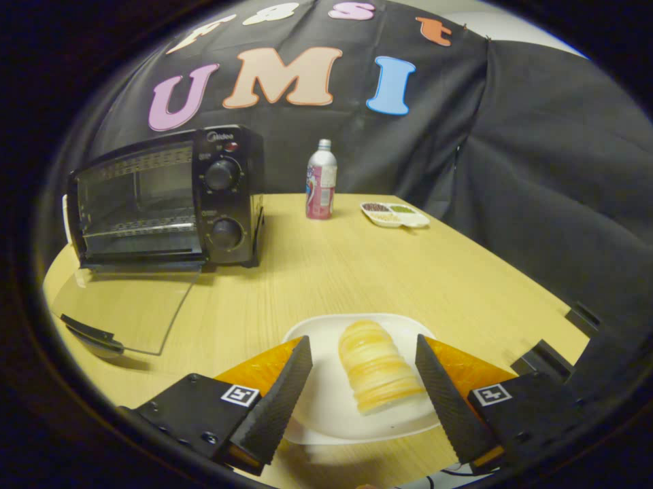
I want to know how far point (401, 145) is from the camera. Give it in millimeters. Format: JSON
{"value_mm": 688}
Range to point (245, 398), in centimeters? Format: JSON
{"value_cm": 6.1}
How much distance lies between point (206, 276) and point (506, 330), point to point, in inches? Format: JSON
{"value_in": 15.9}
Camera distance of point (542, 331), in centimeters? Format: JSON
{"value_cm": 17.0}
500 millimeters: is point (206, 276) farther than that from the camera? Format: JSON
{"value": false}
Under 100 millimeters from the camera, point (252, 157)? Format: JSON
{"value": false}
